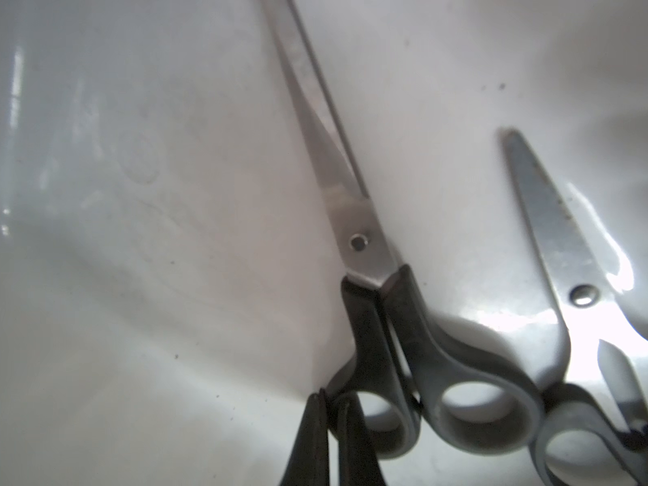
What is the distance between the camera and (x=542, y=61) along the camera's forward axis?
4.8 centimetres

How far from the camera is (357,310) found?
0.07 m

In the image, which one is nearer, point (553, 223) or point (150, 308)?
point (553, 223)

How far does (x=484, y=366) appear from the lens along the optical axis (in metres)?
0.07

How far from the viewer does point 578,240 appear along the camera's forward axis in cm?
5.8

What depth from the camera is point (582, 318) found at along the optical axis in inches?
2.51

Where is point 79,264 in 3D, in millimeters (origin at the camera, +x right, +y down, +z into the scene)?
(-76, 6, 88)

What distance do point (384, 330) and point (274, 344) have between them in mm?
36

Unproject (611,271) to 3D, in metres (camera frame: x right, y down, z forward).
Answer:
(0.066, 0.006, 0.059)

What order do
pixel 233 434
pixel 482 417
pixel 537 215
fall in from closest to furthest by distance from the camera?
pixel 537 215
pixel 482 417
pixel 233 434

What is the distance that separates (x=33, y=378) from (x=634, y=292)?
0.17 meters

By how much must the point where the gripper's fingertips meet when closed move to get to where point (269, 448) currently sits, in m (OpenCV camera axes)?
(-0.026, 0.025, 0.015)

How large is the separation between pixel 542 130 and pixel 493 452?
86 millimetres

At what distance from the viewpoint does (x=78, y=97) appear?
67 mm

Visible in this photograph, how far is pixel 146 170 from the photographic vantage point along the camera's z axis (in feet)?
0.23

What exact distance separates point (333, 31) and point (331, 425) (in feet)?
0.33

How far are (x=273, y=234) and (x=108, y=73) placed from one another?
0.05 meters

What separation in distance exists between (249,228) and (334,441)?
7.6 centimetres

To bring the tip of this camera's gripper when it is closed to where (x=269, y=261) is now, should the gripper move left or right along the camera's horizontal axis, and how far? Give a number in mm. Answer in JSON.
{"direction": "left", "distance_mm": 19}

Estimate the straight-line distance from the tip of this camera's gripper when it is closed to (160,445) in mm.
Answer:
67

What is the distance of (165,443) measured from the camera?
10.2cm

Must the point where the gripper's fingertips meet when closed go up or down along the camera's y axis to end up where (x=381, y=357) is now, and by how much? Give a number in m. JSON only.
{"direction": "up", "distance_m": 0.023}

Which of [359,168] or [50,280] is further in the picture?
[50,280]

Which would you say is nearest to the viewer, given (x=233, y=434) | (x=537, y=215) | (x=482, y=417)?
(x=537, y=215)

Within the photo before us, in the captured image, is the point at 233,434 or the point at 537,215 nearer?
the point at 537,215

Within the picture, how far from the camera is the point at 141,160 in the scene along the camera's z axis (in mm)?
71

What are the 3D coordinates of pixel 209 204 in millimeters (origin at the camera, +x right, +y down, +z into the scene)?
(-30, -9, 72)
